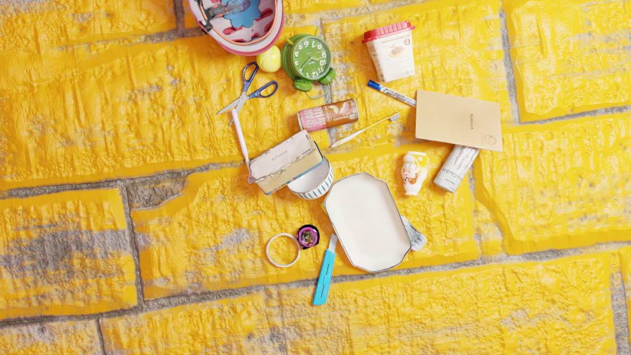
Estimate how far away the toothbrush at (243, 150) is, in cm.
112.0
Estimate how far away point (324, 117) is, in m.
1.071
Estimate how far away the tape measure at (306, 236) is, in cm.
112.5
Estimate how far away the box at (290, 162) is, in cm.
107.9
